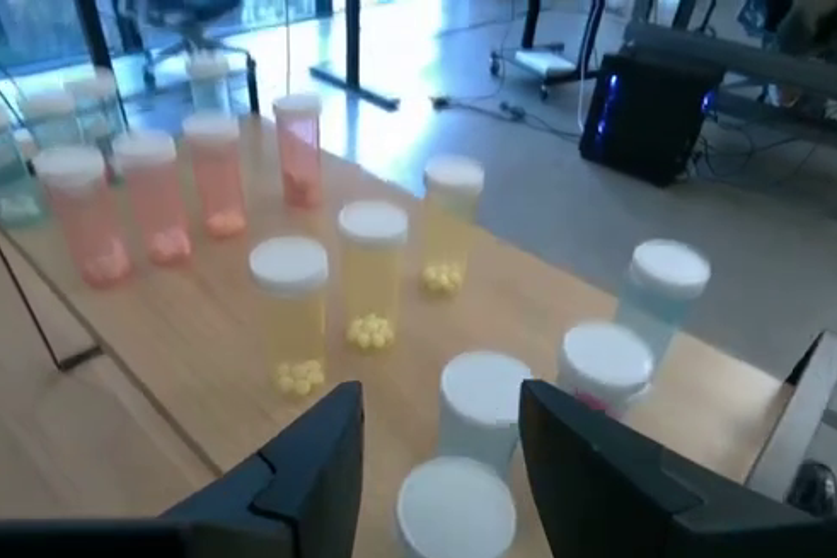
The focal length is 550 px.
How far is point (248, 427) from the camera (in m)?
0.21
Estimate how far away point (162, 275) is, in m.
0.28
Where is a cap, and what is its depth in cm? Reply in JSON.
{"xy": [290, 270], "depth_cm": 18.2}
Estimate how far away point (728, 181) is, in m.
2.61
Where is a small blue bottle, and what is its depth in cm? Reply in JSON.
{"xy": [669, 267], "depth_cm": 19.3}
